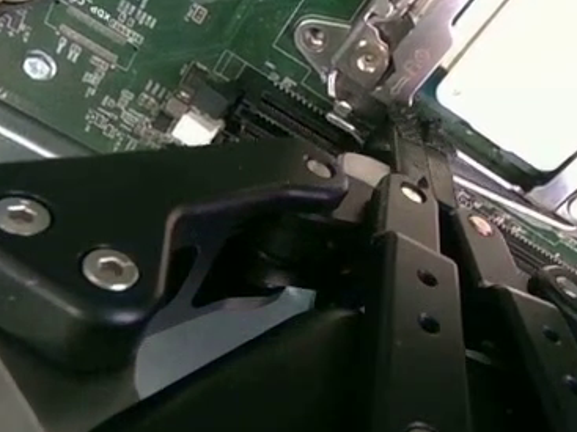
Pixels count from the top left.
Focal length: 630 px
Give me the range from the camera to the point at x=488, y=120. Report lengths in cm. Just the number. 14.2
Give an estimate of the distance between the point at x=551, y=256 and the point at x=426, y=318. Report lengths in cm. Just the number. 10.6
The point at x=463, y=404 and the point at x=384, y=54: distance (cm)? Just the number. 9.0
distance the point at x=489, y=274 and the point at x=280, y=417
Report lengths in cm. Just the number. 5.2
